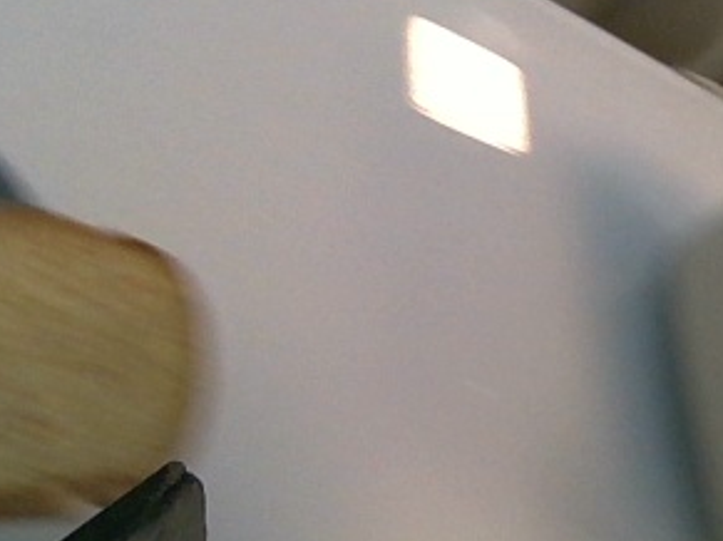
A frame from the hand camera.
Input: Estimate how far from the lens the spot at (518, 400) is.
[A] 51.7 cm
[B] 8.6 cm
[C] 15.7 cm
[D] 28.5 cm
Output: A
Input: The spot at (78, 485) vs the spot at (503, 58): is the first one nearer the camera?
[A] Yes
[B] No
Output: A
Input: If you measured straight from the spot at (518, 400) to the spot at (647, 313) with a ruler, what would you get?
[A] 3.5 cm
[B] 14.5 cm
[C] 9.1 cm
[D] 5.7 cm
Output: B
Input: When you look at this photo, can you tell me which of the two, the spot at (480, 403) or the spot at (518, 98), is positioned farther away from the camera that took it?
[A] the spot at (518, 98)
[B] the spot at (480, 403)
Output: A
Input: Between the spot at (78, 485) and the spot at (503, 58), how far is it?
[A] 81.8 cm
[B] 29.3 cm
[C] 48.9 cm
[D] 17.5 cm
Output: C
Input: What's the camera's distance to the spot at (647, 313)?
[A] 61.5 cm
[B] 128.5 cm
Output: A
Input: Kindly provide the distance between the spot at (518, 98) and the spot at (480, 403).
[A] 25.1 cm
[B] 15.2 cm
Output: A
